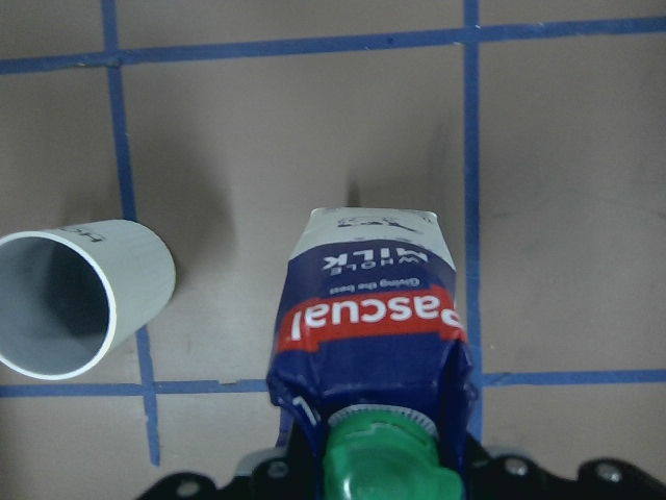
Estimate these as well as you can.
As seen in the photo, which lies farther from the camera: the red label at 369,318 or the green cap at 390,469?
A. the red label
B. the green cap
A. the red label
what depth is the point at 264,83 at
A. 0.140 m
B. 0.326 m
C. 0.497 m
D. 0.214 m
B. 0.326 m
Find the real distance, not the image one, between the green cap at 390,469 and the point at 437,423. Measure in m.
0.025 m
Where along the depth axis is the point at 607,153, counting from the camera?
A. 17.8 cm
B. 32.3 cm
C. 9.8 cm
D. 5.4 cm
B. 32.3 cm
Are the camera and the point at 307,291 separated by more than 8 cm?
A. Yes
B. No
A. Yes
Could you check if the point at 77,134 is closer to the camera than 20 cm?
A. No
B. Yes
A. No
